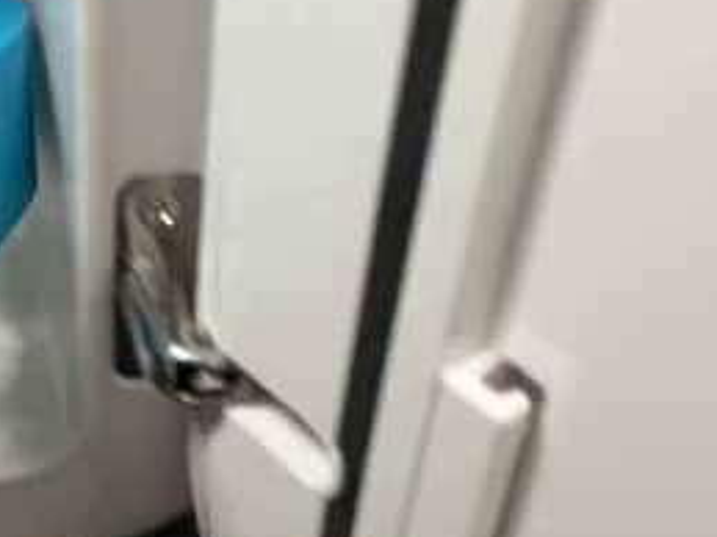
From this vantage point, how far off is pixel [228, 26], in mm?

Roughly 129 millimeters.

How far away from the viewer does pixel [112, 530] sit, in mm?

It's about 188 millimeters away.

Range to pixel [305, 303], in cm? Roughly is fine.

Approximately 13 centimeters.

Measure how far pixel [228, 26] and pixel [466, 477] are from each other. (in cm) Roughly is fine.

I'd say 5 centimeters.

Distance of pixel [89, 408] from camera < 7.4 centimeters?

Nope

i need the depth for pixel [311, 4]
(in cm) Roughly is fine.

12 centimeters, roughly.

